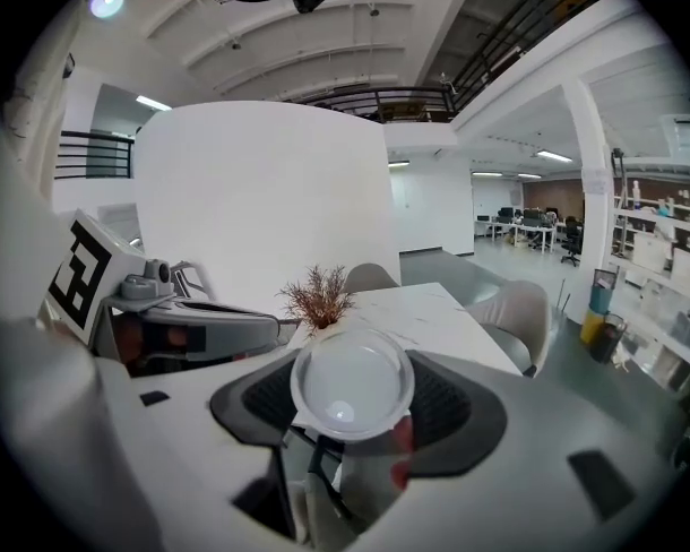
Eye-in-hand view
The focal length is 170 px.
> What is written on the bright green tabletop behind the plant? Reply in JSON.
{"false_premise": true, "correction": "The tabletop is white with a marble-like pattern, not bright green, and no writing can be seen on it."}
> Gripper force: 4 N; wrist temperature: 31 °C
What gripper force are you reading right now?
My gripper force reading is 4 N.
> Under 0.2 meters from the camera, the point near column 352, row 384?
yep
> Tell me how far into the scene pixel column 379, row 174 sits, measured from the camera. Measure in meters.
1.38 meters
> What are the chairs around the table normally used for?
They are normally used for sitting on.
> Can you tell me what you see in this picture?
I see a wide fisheye view over a gripper holding a round whitish object, with a marble-patterned table, chairs, a reddish-brown dried plant, a large white wall and an office area in the background.
